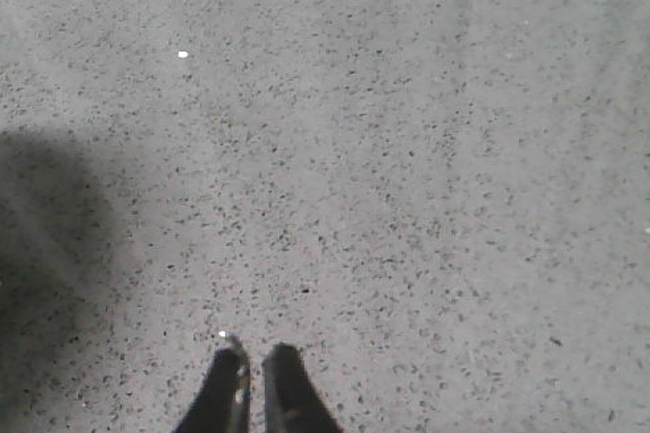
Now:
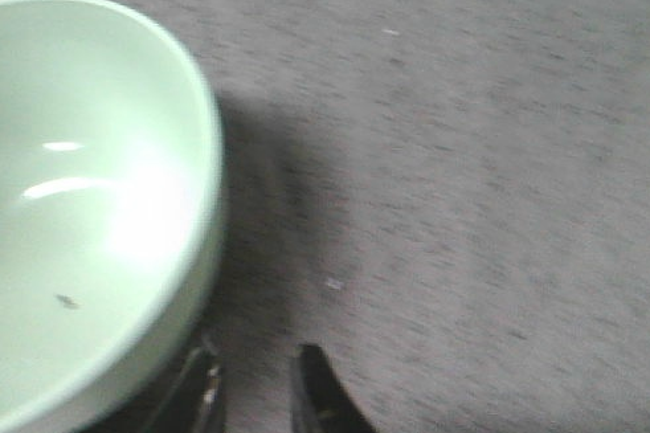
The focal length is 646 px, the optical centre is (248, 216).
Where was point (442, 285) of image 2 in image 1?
[235, 266]
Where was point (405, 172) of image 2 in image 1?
[198, 170]
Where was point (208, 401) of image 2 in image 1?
on the gripper
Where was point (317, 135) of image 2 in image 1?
[110, 151]
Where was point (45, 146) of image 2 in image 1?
out of view
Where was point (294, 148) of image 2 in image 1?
[86, 166]
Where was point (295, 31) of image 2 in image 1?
[92, 65]
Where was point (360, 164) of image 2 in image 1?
[153, 170]
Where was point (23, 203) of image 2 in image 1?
out of view
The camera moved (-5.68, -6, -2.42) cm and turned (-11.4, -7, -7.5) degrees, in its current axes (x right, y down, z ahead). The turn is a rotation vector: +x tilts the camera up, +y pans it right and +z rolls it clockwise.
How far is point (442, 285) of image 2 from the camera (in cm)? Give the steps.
In image 1: (235, 266)
Lens distortion: small
Without the rotation = (235, 266) rotated by (11.4, 7, 7.5) degrees = (316, 140)
Disparity in y = 140 − 285 = -145 px
Pixels from centre = 140 − 216 = -76 px
Depth = (focal length × move down − pixels from centre × move ahead) / disparity = (646 × (-6) − (-76) × (-2.42)) / (-145) = (-3876 − 183.92) / (-145) = -4059.92 / (-145) = 28.0 cm
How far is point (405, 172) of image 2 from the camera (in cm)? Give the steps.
In image 1: (198, 170)
Lens distortion: small
Without the rotation = (198, 170) rotated by (11.4, 7, 7.5) degrees = (292, 36)
Disparity in y = 36 − 172 = -136 px
Pixels from centre = 36 − 216 = -180 px
Depth = (focal length × move down − pixels from centre × move ahead) / disparity = (646 × (-6) − (-180) × (-2.42)) / (-136) = (-3876 − 435.6) / (-136) = -4311.6 / (-136) = 31.7 cm
